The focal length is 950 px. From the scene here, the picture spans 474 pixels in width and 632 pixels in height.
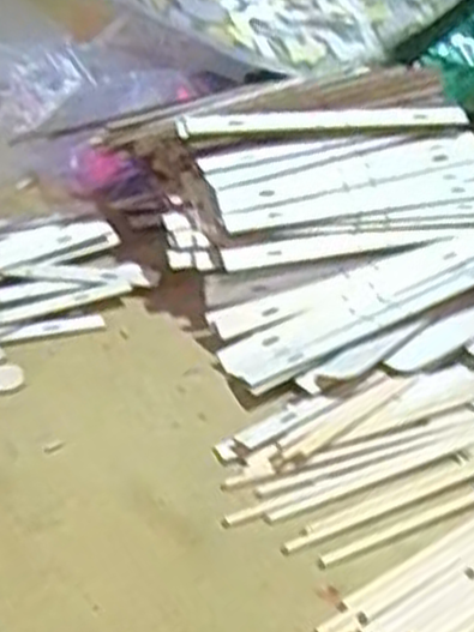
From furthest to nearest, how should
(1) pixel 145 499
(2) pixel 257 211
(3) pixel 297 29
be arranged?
(3) pixel 297 29, (2) pixel 257 211, (1) pixel 145 499

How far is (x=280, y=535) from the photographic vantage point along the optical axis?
462 mm

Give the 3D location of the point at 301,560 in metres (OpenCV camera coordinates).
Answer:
(0.031, 0.117, 0.449)

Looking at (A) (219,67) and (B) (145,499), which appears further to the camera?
(A) (219,67)

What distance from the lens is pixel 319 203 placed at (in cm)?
62.3

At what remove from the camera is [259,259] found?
59.9cm

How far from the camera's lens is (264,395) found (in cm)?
54.4

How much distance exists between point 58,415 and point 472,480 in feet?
0.761

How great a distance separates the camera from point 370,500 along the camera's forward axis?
47.6 centimetres

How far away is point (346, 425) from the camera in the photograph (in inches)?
20.37

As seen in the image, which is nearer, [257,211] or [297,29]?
[257,211]

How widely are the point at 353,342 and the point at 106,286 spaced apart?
0.180 metres

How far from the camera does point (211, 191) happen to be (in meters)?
0.612

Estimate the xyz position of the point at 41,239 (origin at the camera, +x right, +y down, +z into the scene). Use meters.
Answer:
(-0.138, -0.054, 0.676)

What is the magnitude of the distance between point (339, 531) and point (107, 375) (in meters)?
0.185

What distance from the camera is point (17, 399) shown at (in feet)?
1.819

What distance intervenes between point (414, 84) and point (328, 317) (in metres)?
0.201

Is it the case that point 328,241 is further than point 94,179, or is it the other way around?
point 94,179

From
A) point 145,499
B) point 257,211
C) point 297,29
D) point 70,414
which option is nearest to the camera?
point 145,499

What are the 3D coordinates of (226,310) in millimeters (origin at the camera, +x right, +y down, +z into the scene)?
(-7, -3, 595)

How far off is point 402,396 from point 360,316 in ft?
0.216

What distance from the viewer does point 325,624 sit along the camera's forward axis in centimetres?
41.3

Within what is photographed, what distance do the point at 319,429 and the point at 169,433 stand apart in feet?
0.277
